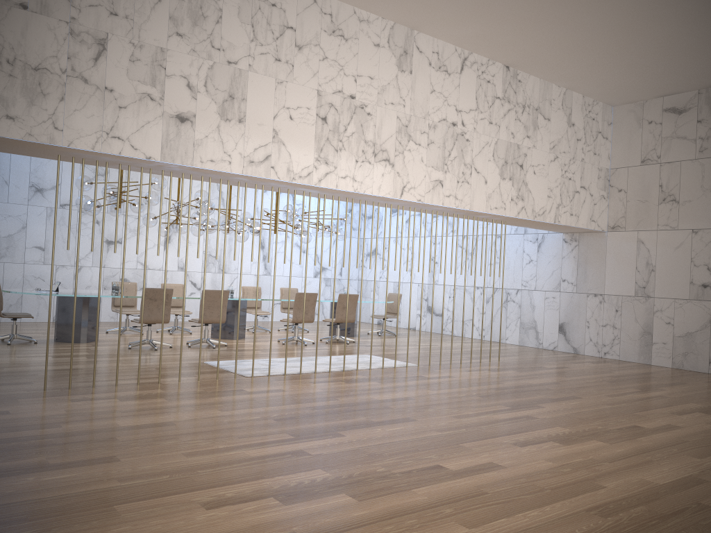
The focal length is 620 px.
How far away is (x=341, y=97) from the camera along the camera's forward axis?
27.1 feet

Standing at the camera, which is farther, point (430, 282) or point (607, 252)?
point (430, 282)

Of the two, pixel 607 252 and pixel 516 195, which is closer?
pixel 516 195

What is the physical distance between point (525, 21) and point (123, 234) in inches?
396

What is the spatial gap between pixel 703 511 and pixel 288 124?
5.95 m

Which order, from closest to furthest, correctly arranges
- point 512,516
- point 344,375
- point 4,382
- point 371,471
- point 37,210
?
point 512,516 < point 371,471 < point 4,382 < point 344,375 < point 37,210

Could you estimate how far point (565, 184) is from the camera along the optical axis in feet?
37.2

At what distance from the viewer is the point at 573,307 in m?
12.7

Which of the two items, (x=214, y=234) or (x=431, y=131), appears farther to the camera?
(x=214, y=234)

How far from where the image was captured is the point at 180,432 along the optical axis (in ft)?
16.6

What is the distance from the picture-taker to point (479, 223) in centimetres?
1488

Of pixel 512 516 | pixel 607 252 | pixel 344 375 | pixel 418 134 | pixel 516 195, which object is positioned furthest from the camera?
pixel 607 252

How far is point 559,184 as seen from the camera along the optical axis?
11.2 metres

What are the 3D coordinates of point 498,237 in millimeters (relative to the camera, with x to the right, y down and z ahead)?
(3351, -673, 14389)

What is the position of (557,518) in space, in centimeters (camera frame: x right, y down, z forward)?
(118, 147, 360)

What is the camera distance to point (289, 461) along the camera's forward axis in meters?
4.40

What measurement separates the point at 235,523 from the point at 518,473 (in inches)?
84.0

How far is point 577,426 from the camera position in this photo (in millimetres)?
6011

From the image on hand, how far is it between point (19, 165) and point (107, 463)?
432 inches

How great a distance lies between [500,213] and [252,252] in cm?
452

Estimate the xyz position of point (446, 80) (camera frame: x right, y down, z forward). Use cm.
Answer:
(139, -284, 943)

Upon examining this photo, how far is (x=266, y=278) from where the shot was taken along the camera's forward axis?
16.7 meters

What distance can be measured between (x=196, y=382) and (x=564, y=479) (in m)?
4.44
